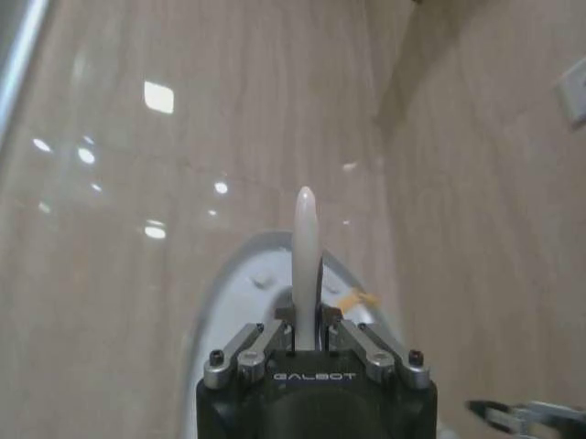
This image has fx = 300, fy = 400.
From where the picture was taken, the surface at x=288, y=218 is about 38.2 in away.
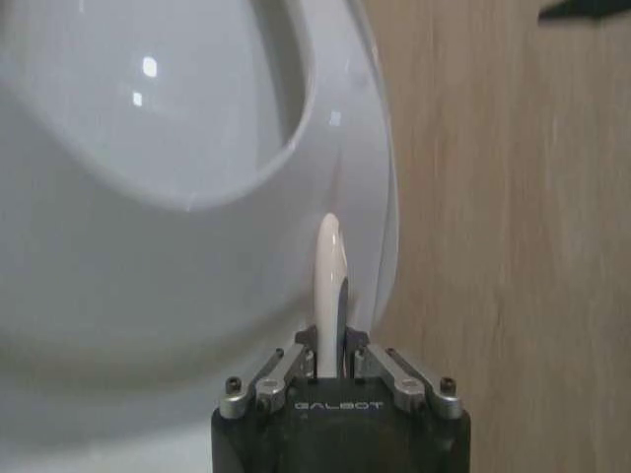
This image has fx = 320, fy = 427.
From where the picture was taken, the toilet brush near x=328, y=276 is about 7.3 in away.
